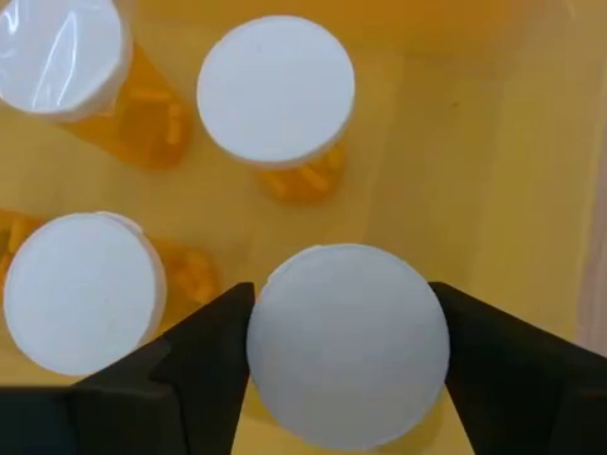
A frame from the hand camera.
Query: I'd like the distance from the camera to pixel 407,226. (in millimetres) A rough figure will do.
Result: Depth: 169 millimeters.
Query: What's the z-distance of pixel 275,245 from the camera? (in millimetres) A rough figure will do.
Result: Close to 173 millimeters.
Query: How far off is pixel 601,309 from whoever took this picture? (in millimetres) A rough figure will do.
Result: About 157 millimeters.
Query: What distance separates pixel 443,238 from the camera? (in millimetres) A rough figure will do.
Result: Its depth is about 167 millimeters.
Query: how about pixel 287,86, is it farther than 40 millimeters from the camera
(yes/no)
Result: yes
